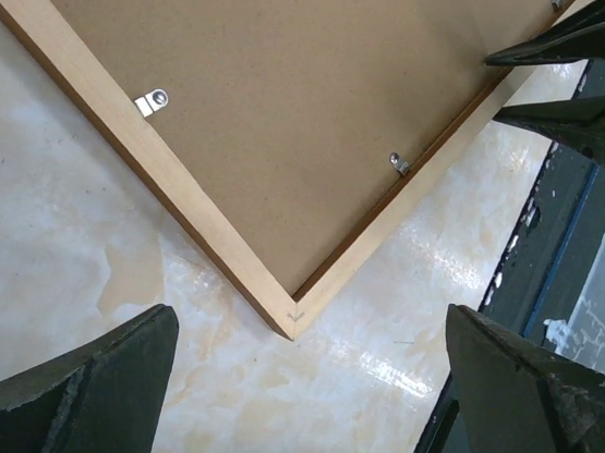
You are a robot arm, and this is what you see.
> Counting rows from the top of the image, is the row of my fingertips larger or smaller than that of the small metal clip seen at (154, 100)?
larger
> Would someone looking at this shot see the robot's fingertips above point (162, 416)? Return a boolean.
true
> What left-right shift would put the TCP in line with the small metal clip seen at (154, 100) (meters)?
left: 0.069
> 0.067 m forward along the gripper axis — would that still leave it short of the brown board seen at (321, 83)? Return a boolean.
true
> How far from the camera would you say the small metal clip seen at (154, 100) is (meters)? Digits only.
0.206
